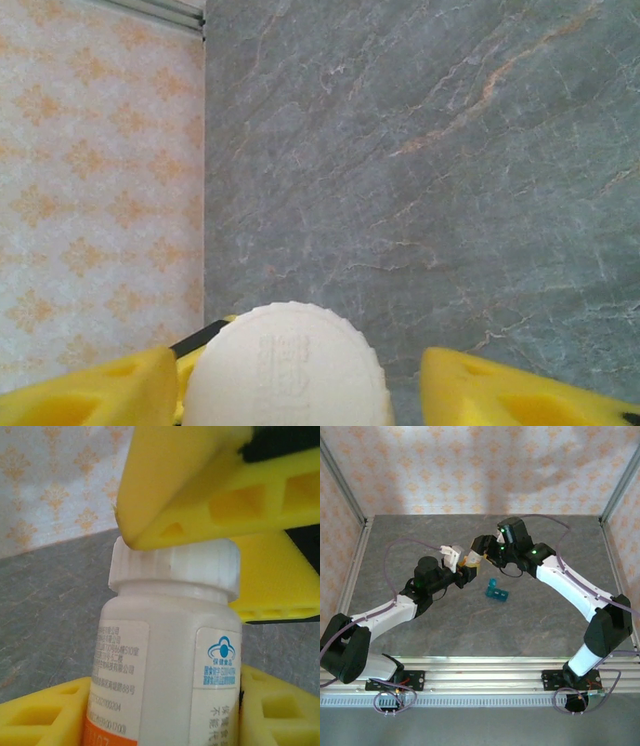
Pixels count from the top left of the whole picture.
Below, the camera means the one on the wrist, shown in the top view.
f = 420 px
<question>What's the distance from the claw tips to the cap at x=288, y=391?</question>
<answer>Around 6 millimeters to the cap at x=288, y=391.</answer>
